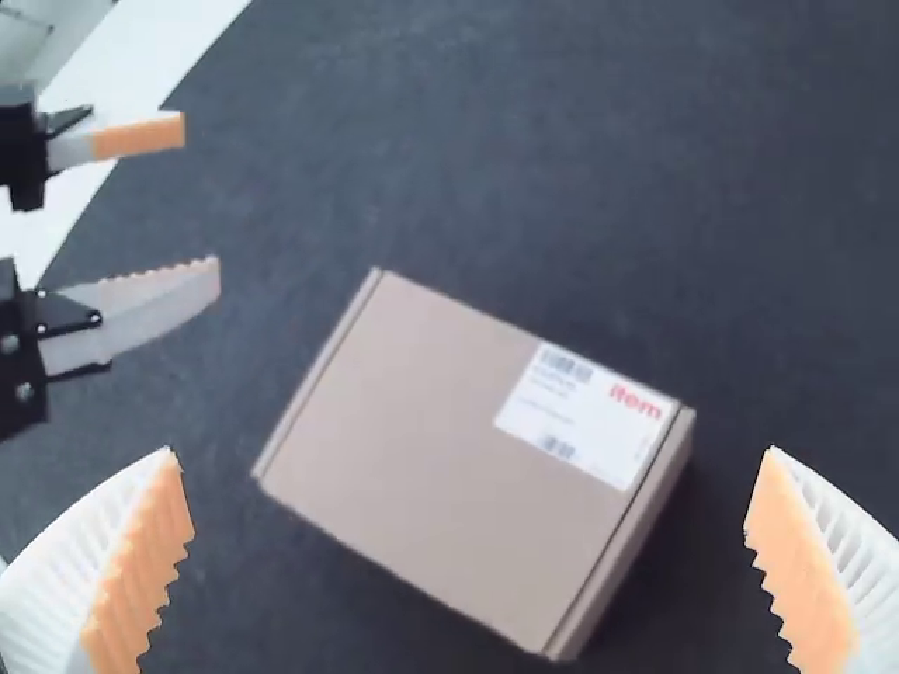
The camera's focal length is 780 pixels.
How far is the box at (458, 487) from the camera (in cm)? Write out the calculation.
Real span ~ 12.3 cm
Edges: (406, 581), (541, 340)
Apparent span = sqrt((541 - 406)**2 + (581 - 340)**2) = 276 px
Distance from the camera = focal length * real span / apparent span = 780 * 12.3 / 276 = 34.8 cm
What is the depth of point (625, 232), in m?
0.46
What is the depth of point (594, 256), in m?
0.46
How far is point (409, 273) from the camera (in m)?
0.49
